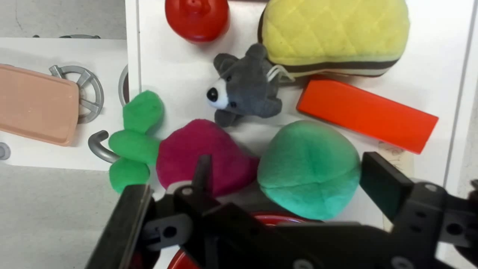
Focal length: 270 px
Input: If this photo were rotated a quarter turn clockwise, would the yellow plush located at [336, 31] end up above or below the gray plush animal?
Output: below
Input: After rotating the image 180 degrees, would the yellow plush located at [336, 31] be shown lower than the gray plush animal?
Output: yes
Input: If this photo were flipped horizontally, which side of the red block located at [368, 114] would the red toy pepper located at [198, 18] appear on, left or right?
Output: right
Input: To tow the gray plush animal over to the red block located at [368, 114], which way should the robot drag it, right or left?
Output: right
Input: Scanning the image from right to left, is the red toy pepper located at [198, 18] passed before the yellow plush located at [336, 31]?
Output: no
